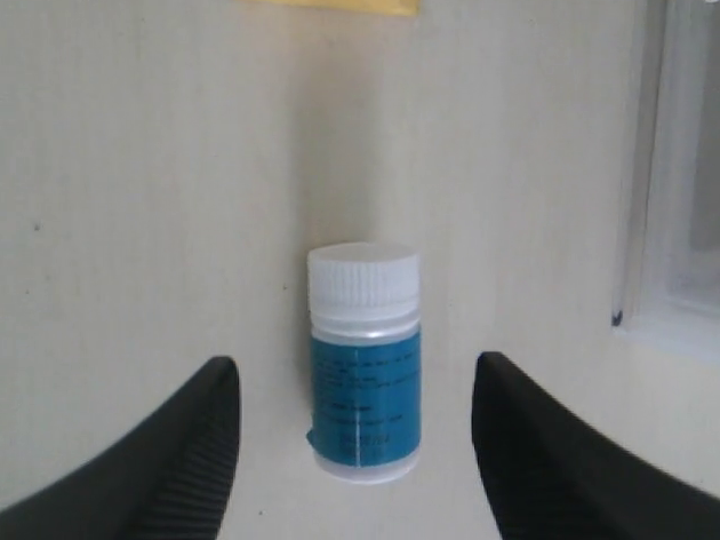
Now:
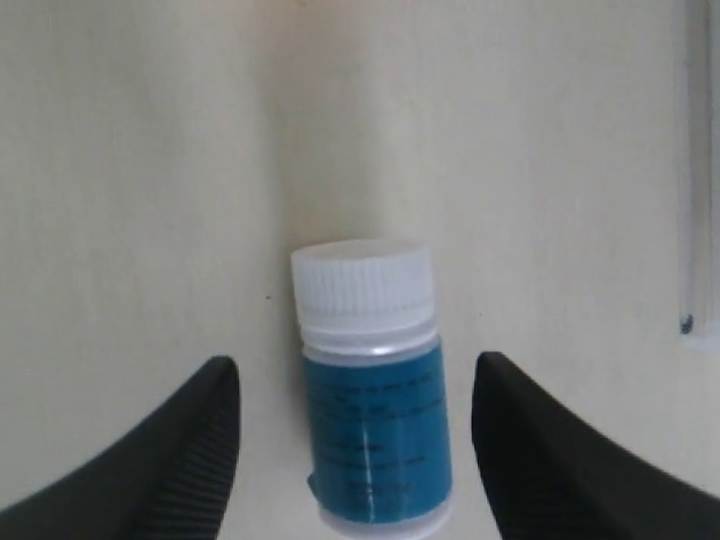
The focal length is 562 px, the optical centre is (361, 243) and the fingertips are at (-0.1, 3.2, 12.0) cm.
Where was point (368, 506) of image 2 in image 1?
[355, 453]
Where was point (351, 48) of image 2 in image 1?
[367, 82]
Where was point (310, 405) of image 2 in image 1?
[314, 375]
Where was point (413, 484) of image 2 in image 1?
[391, 436]
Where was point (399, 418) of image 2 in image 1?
[385, 386]
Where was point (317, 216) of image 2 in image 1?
[327, 220]
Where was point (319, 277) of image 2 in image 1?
[331, 275]
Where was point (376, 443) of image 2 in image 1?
[366, 405]
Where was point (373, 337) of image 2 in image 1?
[370, 324]
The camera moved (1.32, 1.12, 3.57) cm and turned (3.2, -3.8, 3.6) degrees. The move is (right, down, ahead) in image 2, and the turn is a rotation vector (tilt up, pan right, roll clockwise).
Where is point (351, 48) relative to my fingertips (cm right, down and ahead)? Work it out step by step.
In image 1: (367, 82)
Lens distortion: small
With the camera's turn undone = (367, 82) rotated by (-3.2, 3.8, -3.6) degrees = (395, 114)
Shift in y = 114 - 48 = 66 px
Pixels from centre = 114 - 243 = -129 px
Depth = (focal length * move down - pixels from centre * move ahead) / shift = (562 * 1.12 - (-129) * 3.57) / 66 = (629.44 - (-460.53)) / 66 = 1089.97 / 66 = 16.5 cm
Right of the camera = (x - centre x) * depth / focal length = (351 - 361) * 16.5 / 562 = -0.3 cm
Down from the camera = (y - centre y) * depth / focal length = (48 - 243) * 16.5 / 562 = -5.7 cm
Offset = (right, down, depth) - fingertips = (-0.3, -5.7, 16.5) - (-0.1, 3.2, 12.0) = (-0.2, -8.9, 4.5) cm
Between the fingers? no
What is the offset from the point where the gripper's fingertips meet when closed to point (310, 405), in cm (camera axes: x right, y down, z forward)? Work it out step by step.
In image 1: (314, 375)
Lens distortion: small
With the camera's turn undone = (314, 375) rotated by (-3.2, 3.8, -3.6) degrees = (360, 410)
Shift in x = 360 - 310 = 50 px
Pixels from centre = 360 - 361 = -1 px
Depth = (focal length * move right - pixels from centre * move ahead) / shift = (562 * 1.32 - (-1) * 3.57) / 50 = (741.84 - (-3.57)) / 50 = 745.41 / 50 = 14.9 cm
Right of the camera = (x - centre x) * depth / focal length = (310 - 361) * 14.9 / 562 = -1.4 cm
Down from the camera = (y - centre y) * depth / focal length = (405 - 243) * 14.9 / 562 = 4.3 cm
Offset = (right, down, depth) - fingertips = (-1.4, 4.3, 14.9) - (-0.1, 3.2, 12.0) = (-1.3, 1.1, 2.9) cm
Between the fingers? no
